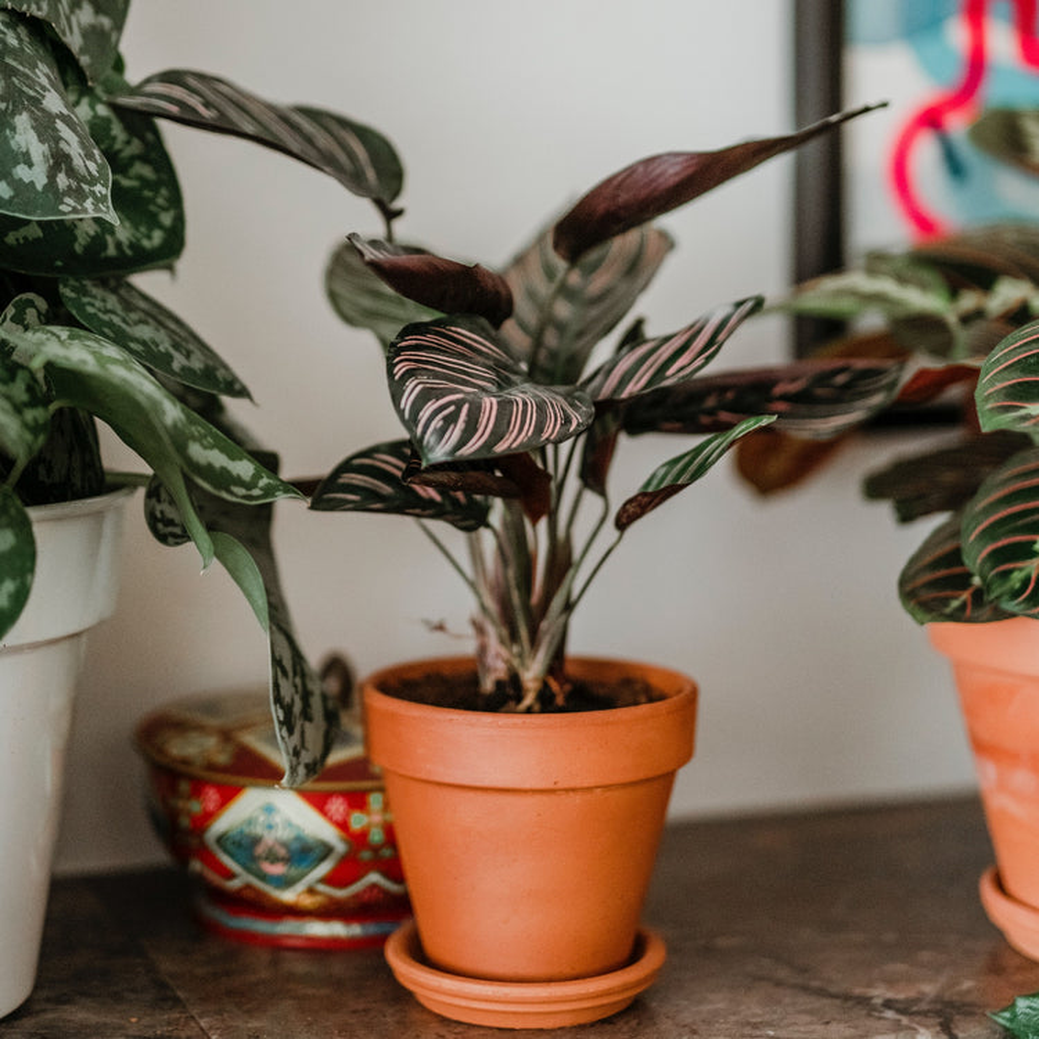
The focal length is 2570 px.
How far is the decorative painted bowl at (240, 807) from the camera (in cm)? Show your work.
Endpoints: (150, 819), (390, 821)
Actual size ≈ 10.3 cm
Size in the image = sqrt((390 - 150)^2 + (821 - 819)^2) = 240 px
Depth = focal length * actual size / size in the image = 2570 * 10.3 / 240 = 110.3 cm
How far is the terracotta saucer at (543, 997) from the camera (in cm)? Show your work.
Endpoints: (384, 956), (662, 967)
Actual size ≈ 11.0 cm
Size in the image = sqrt((662 - 384)^2 + (967 - 956)^2) = 278 px
Depth = focal length * actual size / size in the image = 2570 * 11.0 / 278 = 101.7 cm
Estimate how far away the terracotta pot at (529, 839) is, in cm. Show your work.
Endpoints: (366, 748), (694, 748)
Actual size ≈ 13.0 cm
Size in the image = 694 - 366 = 328 px
Depth = focal length * actual size / size in the image = 2570 * 13.0 / 328 = 101.9 cm
